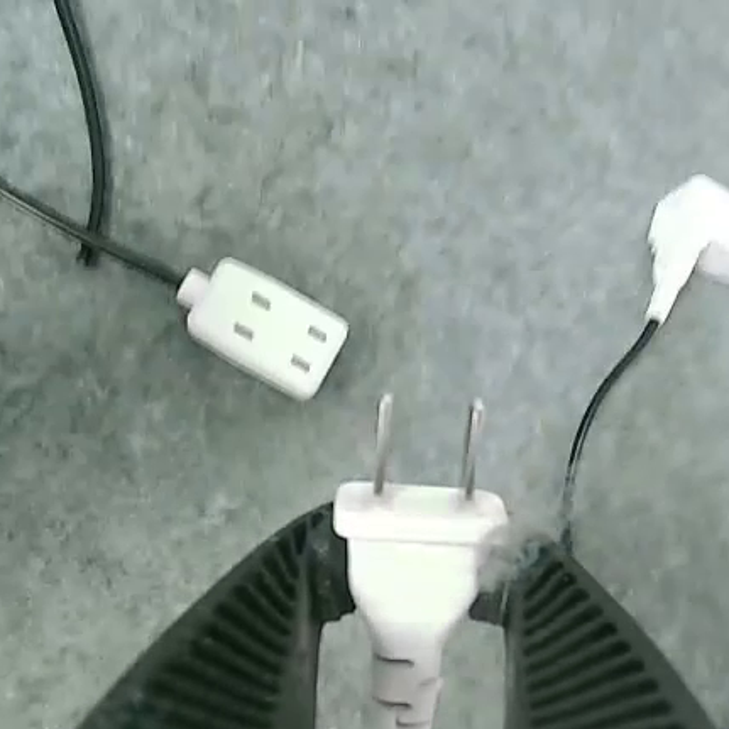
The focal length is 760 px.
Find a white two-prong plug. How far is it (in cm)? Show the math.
Position in the image: (420, 540)
Opposite edges: (348, 581), (488, 549)
Size in pixels = √((488 − 348)² + (581 − 549)²) = 144 px
True size ≈ 2.0 cm
Depth = focal length × true size / size in pixels = 760 × 2.0 / 144 = 10.6 cm
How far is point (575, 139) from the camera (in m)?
0.331
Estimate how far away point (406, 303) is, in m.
0.298
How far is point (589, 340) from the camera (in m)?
0.323
